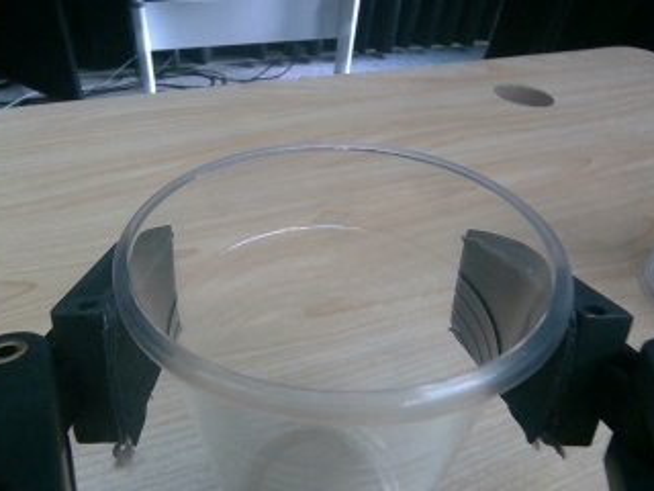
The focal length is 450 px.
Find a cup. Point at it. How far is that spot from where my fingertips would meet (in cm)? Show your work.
Where the fingertips would meet: pixel (313, 275), depth ≈ 11.4 cm
Cup: pixel (299, 240), depth ≈ 14.8 cm
Forward = object depth - fingertip depth = 14.8 - 11.4 = 3.4 cm
Right of the fingertips ≈ -0.2 cm
Down from the fingertips ≈ -0.9 cm
Distance = √(forward² + right² + down²) = √(3.4² + (-0.2)² + (-0.9)²) = 3.5 cm
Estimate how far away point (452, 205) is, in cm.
11.6
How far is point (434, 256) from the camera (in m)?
0.130
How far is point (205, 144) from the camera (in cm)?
29.6
